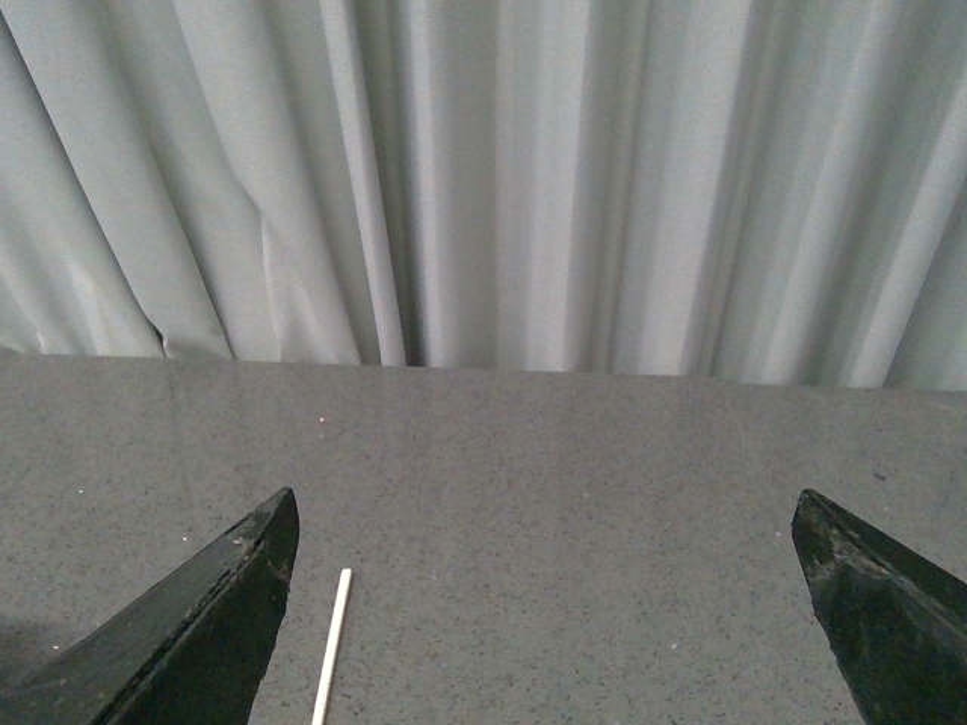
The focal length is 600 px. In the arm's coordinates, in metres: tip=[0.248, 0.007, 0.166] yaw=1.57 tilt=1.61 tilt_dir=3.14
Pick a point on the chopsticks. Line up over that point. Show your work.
Chopsticks: pixel (330, 648)
Going straight down, the gripper lands: below the picture
Offset right in the picture ≈ -0.117 m
Offset up in the picture ≈ 0.180 m
Picture right, in the arm's axes = (cos(yaw), sin(yaw)) = (cos(1.57), sin(1.57)) = (0.001, 1.000)
Picture up, in the arm's axes = (-sin(yaw), cos(yaw)) = (-1.000, 0.001)
Move = offset right × picture right + offset up × picture up = -0.117 × (0.001, 1.000) + 0.180 × (-1.000, 0.001) = (-0.180, -0.117) m
Target = tip + move = (0.248, 0.007) + (-0.180, -0.117) = (0.068, -0.110) m
Length of the move = √((-0.180)² + (-0.117)²) = 0.215 m
Lined up to begin with (within 0.02 m)? 0.215 ≥ 0.02, so no
